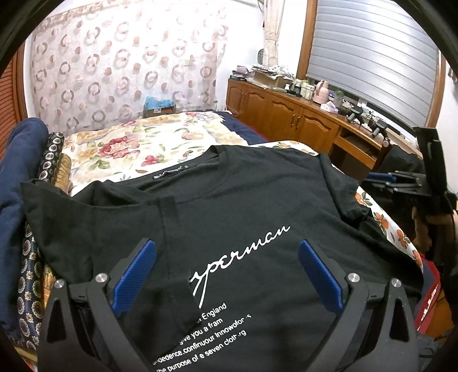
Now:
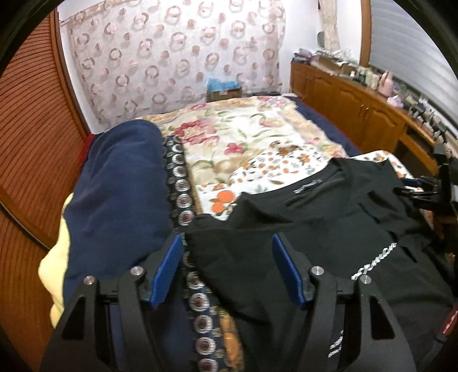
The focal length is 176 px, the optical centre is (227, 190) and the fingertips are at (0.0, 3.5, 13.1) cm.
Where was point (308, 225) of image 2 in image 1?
[155, 205]
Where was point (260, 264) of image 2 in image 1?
[96, 238]
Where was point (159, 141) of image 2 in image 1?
[39, 133]
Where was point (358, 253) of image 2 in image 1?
[220, 236]
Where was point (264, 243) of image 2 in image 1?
[104, 219]
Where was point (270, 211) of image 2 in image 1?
[120, 193]
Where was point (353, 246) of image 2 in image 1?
[213, 228]
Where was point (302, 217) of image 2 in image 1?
[150, 198]
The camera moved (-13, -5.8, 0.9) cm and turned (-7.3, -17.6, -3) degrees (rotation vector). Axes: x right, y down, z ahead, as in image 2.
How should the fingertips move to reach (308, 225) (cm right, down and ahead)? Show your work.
In image 1: (155, 205)
Lens distortion: too large to triangulate
Depth ≈ 21.4 cm
Right of the camera ≈ 10.7 cm
Down from the camera ≈ 4.6 cm
From the fingertips = (right, down, depth) - fingertips = (10.7, 4.6, 21.4) - (0.0, 3.5, 13.1) = (10.7, 1.1, 8.3) cm
Is that point where the fingertips would close? no
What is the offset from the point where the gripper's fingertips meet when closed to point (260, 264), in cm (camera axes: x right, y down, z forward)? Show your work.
In image 1: (96, 238)
Lens distortion: too large to triangulate
Depth ≈ 17.3 cm
Right of the camera ≈ 3.5 cm
Down from the camera ≈ 7.9 cm
From the fingertips = (right, down, depth) - fingertips = (3.5, 7.9, 17.3) - (0.0, 3.5, 13.1) = (3.5, 4.4, 4.2) cm
Is that point where the fingertips would close? no
